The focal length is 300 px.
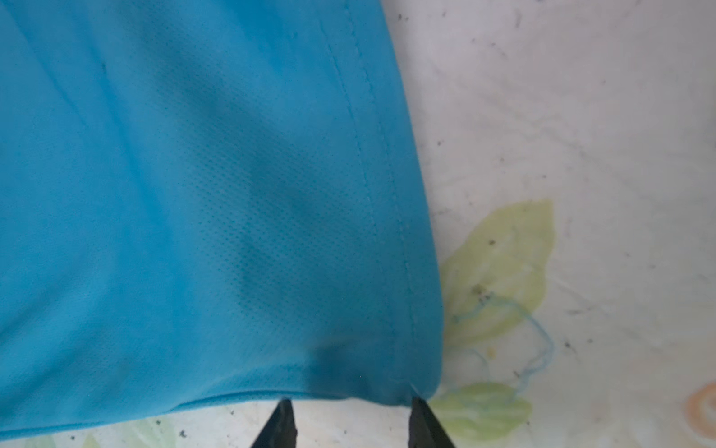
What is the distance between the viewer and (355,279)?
10.2 centimetres

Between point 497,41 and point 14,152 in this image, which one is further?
point 14,152

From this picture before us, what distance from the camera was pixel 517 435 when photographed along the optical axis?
0.102 meters

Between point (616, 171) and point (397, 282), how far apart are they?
70 millimetres

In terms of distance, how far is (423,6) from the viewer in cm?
9.2

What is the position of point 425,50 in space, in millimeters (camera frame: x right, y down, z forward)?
(20, -47, 93)

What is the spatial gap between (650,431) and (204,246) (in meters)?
0.155

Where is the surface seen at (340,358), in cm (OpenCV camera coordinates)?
(-0.7, 4.6, 10.7)

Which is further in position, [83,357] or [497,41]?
[83,357]

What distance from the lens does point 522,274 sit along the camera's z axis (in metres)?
0.096

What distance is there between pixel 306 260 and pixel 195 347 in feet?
0.179

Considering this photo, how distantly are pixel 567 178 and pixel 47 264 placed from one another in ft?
0.609

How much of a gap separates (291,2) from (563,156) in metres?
0.090

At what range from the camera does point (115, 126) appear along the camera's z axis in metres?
0.102

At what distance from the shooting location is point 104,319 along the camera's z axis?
0.116 metres

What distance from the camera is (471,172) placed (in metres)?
0.095

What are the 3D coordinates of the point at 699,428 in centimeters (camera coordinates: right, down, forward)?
(10.6, 5.9, 9.3)

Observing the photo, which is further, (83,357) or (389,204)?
(83,357)

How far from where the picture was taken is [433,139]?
9.5 cm

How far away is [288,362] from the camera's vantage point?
109 millimetres

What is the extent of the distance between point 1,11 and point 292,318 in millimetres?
138
